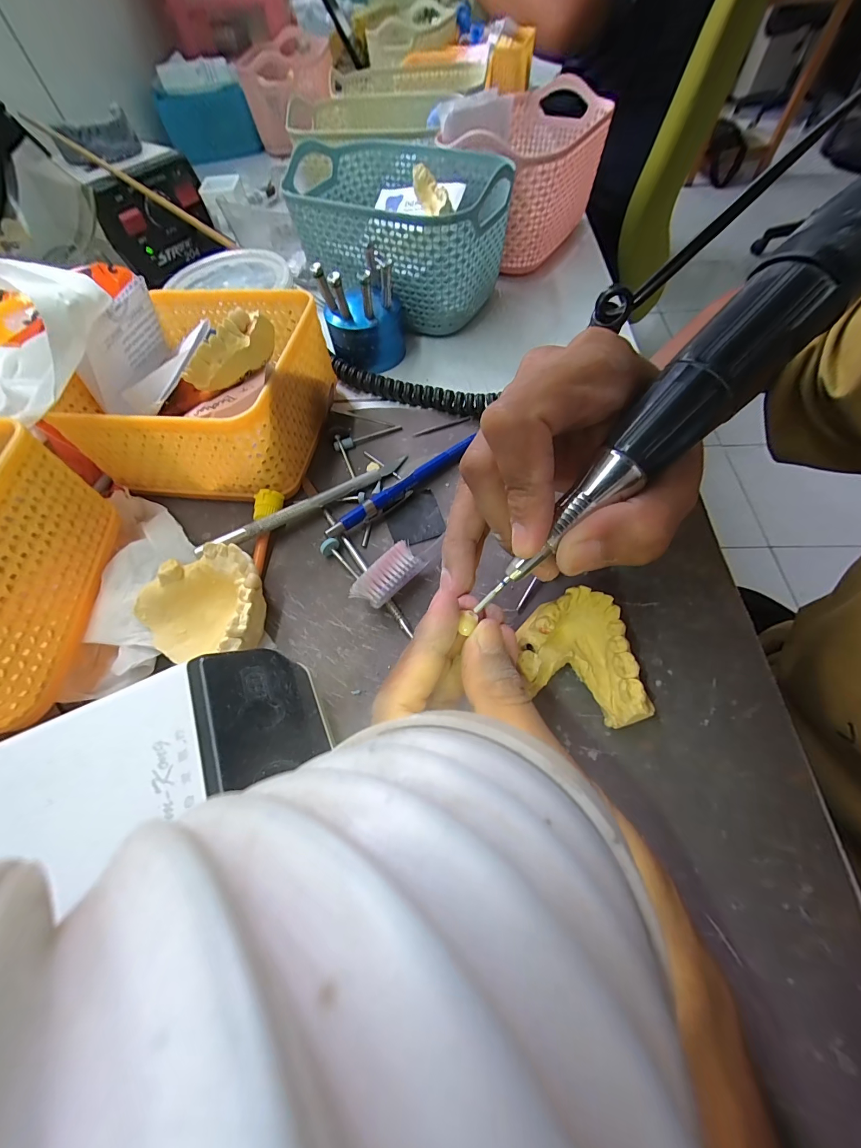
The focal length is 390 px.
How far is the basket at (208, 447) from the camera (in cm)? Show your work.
Endpoints: (48, 414), (328, 412)
True size ~ 17.7 cm
Size in the image = sqrt((328 - 48)**2 + (414 - 412)**2) = 280 px
Depth = focal length * true size / size in the image = 390 * 17.7 / 280 = 24.7 cm
